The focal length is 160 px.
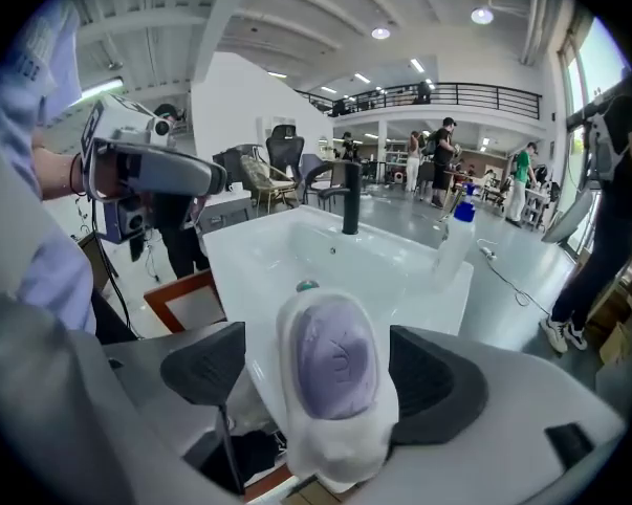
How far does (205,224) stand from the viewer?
953 millimetres

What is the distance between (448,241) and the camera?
0.20 m

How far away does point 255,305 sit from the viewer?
0.722 feet

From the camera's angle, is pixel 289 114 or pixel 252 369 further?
pixel 289 114

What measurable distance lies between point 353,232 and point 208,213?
3.245 ft

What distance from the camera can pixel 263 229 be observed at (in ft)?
1.60

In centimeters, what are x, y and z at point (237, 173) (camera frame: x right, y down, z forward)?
(-133.8, -135.0, 237.1)

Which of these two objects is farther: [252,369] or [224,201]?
[224,201]

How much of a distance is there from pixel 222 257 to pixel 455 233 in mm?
445

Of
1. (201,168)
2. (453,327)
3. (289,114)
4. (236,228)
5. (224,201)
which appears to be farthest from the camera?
(289,114)

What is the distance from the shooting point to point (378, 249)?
35.0 centimetres

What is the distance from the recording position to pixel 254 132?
291.2cm

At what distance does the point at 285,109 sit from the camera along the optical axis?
3.21 meters

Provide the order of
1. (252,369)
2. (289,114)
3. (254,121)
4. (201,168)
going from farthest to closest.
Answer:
(289,114) → (254,121) → (252,369) → (201,168)

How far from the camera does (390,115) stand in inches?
156.40

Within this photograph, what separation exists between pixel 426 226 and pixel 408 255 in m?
1.76

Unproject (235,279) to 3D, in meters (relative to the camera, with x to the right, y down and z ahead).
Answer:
(-0.149, 0.050, 0.272)

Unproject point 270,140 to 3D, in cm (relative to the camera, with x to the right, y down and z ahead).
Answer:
(-52.5, -130.9, 159.2)

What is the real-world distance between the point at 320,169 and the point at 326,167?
0.06 meters

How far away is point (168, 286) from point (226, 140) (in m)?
3.45

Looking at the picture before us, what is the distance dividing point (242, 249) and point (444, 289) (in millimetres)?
434

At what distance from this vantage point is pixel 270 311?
0.705 ft

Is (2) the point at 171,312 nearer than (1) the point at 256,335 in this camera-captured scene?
No
